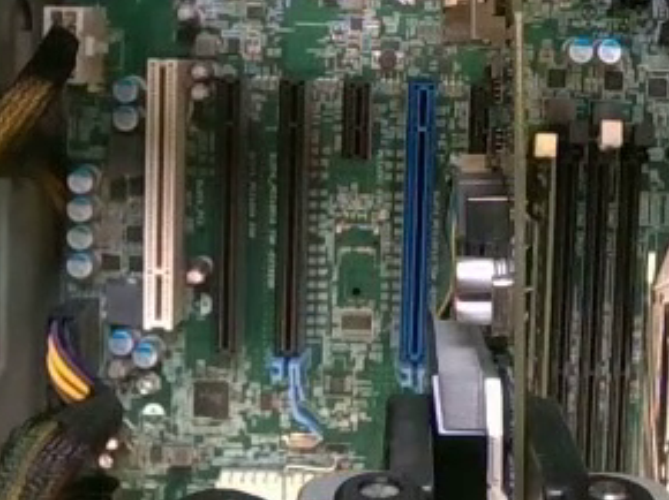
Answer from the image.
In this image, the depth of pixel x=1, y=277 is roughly 27.9 centimeters.
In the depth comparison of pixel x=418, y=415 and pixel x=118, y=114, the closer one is pixel x=418, y=415.
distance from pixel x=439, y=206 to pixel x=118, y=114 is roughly 10.6 centimeters
